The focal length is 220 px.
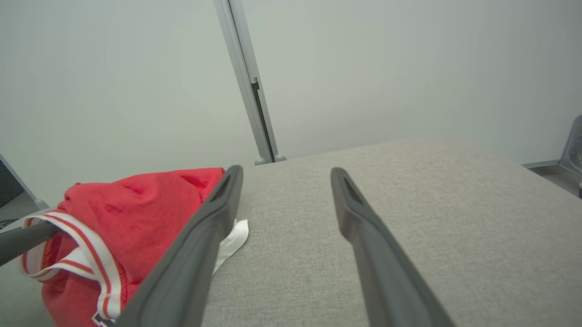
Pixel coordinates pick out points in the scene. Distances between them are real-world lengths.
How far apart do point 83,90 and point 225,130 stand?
0.451 m

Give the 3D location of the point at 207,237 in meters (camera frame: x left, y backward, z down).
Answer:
(0.026, -0.070, 0.024)

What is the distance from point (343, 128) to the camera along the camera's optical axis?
27.64 inches

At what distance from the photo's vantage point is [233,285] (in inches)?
8.77

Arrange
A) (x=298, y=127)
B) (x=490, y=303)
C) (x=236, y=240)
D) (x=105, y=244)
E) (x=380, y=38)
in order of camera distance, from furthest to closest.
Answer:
(x=298, y=127)
(x=380, y=38)
(x=236, y=240)
(x=105, y=244)
(x=490, y=303)

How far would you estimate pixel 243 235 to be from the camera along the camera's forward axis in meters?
0.270

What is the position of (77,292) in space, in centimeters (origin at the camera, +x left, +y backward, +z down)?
(19.3, -19.0, 12.0)

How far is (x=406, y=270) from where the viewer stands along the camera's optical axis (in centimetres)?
6.1

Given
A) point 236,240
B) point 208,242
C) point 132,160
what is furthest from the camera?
point 132,160

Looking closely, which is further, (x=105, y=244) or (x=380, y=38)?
(x=380, y=38)

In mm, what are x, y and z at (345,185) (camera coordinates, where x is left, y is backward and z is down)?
(-23, -94, 10)

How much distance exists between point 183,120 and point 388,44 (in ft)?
2.089

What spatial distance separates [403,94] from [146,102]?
0.778 m

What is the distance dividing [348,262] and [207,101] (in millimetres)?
616

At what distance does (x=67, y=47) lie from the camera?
60.6cm

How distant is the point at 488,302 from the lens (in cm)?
16.8

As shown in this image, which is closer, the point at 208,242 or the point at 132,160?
the point at 208,242

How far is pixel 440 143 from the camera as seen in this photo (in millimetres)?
398

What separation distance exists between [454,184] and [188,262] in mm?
339

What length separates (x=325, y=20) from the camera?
570 mm

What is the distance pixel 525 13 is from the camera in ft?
1.741

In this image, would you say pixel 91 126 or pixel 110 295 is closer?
pixel 110 295

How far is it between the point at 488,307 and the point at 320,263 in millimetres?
140
